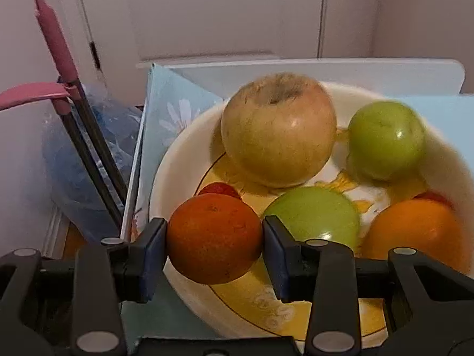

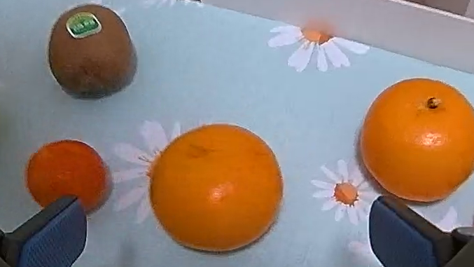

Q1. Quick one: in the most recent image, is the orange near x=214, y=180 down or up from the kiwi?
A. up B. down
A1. B. down

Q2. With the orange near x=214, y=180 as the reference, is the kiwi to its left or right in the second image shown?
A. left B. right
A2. A. left

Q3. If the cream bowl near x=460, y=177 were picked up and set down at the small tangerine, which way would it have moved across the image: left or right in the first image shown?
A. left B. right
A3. A. left

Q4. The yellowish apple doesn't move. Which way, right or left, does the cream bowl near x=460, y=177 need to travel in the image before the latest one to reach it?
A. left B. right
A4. A. left

